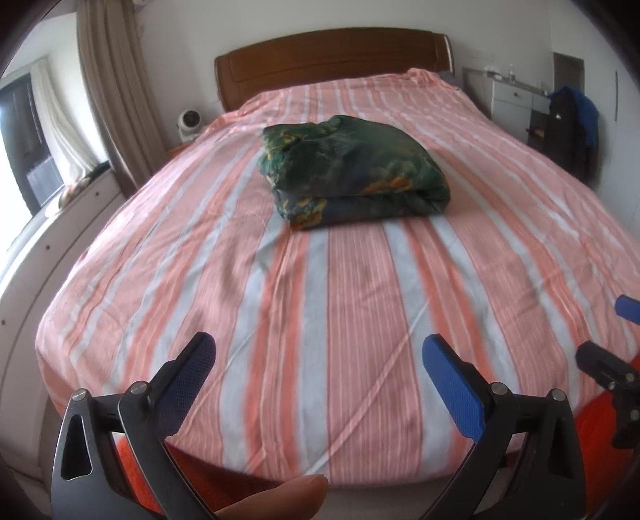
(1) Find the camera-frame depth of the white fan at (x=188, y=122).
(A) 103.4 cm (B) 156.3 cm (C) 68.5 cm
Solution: B
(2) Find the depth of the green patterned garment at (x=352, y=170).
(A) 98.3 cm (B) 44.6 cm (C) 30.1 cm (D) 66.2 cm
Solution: C
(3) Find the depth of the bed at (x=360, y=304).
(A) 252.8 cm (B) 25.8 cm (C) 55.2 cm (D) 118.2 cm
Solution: B
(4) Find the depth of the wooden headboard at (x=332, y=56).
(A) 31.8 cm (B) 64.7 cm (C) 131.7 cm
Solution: C
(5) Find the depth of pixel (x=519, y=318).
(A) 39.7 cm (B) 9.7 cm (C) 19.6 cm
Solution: C
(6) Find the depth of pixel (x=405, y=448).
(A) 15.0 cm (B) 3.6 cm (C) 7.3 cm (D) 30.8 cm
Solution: A
